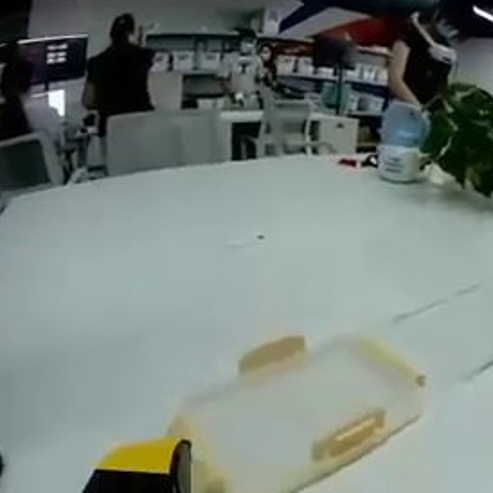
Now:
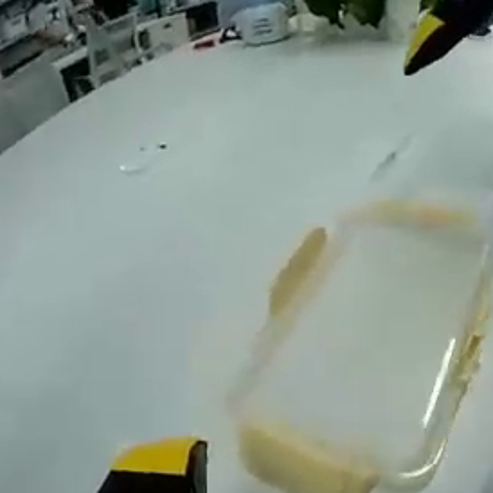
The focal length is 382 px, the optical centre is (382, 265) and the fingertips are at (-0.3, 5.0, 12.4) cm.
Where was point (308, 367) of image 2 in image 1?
[237, 416]
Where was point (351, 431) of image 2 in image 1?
[234, 461]
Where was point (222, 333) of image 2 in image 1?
[205, 371]
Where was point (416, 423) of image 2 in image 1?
[273, 478]
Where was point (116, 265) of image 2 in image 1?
[181, 299]
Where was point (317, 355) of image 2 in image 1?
[248, 412]
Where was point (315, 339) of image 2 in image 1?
[254, 402]
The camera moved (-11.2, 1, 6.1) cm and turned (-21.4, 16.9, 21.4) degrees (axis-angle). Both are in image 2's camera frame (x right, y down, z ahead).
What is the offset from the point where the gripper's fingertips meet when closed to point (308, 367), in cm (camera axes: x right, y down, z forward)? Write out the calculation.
Same point in image 1: (237, 416)
Lens distortion: significant, but it mostly cancels in the depth
Corrected for the turn = (237, 416) rotated by (21.4, -16.9, -21.4) degrees = (160, 343)
Parallax in x = 160 - 308 = -148 px
Pixels from centre = 160 - 382 = -222 px
Depth = (focal length * move right - pixels from centre * move ahead) / parallax = (382 * (-11.2) - (-222) * 6.1) / (-148) = (-4278.4 - (-1354.2)) / (-148) = -2924.2 / (-148) = 19.8 cm
Right of the camera: about -4.0 cm
Down from the camera: about 5.5 cm
Offset = (right, down, depth) - fingertips = (-4.0, 5.5, 19.8) - (-0.3, 5.0, 12.4) = (-3.7, 0.5, 7.4) cm
Between the fingers? no
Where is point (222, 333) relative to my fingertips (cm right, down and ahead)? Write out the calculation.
Same point in image 1: (205, 371)
Lens distortion: significant, but it mostly cancels in the depth
Corrected for the turn = (205, 371) rotated by (21.4, -16.9, -21.4) degrees = (97, 320)
Parallax in x = 97 - 222 = -125 px
Pixels from centre = 97 - 382 = -285 px
Depth = (focal length * move right - pixels from centre * move ahead) / parallax = (382 * (-11.2) - (-285) * 6.1) / (-125) = (-4278.4 - (-1738.5)) / (-125) = -2539.9 / (-125) = 20.3 cm
Right of the camera: about -9.2 cm
Down from the camera: about 3.9 cm
Offset = (right, down, depth) - fingertips = (-9.2, 3.9, 20.3) - (-0.3, 5.0, 12.4) = (-8.9, -1.1, 7.9) cm
Between the fingers? no
